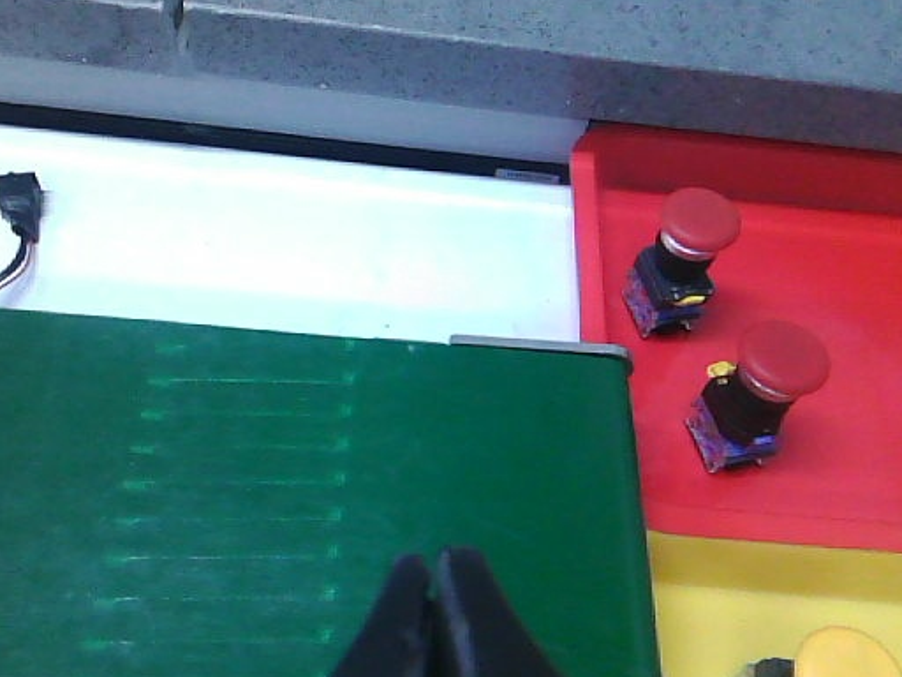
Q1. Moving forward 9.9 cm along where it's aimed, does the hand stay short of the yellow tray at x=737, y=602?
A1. yes

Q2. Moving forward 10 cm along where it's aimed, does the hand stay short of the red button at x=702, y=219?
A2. yes

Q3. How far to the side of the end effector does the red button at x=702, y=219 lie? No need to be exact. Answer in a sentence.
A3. The side offset from the fingertips to the red button at x=702, y=219 works out to 12 cm right.

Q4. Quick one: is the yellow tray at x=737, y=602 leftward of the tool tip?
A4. no

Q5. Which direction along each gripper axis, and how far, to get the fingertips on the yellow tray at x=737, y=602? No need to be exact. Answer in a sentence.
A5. The fingertips will meet the yellow tray at x=737, y=602 after a gripper-frame move of 13 cm right, 15 cm down and 23 cm forward.

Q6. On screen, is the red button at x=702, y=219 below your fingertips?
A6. No.

